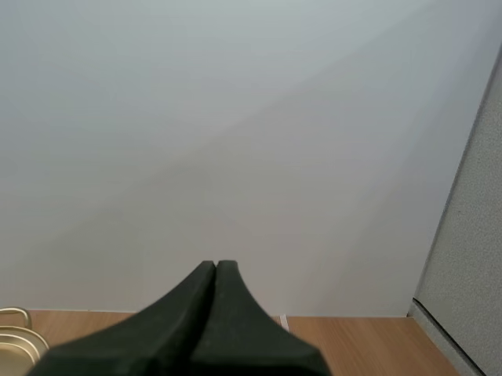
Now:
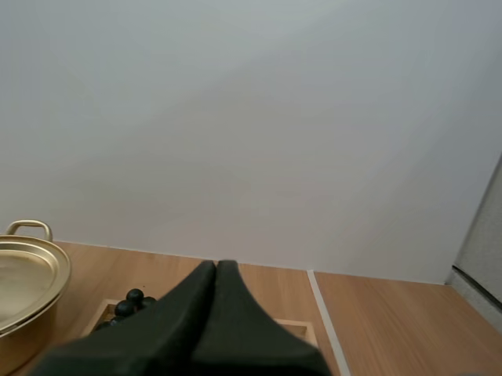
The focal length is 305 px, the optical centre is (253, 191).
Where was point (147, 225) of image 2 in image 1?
[125, 289]
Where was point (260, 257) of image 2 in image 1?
hidden
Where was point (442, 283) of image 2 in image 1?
[404, 316]
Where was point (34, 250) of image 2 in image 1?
[13, 339]
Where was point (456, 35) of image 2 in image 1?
[396, 105]
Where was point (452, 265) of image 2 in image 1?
[413, 298]
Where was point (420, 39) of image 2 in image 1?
[365, 110]
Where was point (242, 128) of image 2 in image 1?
[209, 196]
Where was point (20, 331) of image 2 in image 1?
out of view
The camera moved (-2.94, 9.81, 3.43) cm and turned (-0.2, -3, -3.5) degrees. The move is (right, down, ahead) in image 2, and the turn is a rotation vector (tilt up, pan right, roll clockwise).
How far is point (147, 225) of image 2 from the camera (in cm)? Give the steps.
Same point in image 1: (125, 289)
Lens distortion: small
With the camera's turn undone = (125, 289) rotated by (0.2, 3, 3.5) degrees = (138, 278)
Disparity in y = 278 − 225 = 53 px
Pixels from centre = 278 − 191 = 87 px
Depth = (focal length × move down − pixels from centre × move ahead) / disparity = (305 × 9.81 − 87 × 3.43) / 53 = (2992.05 − 298.41) / 53 = 2693.64 / 53 = 50.8 cm
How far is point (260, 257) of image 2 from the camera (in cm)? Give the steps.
Same point in image 1: hidden, so can't triangulate
Estimated depth ≈ 53.2 cm
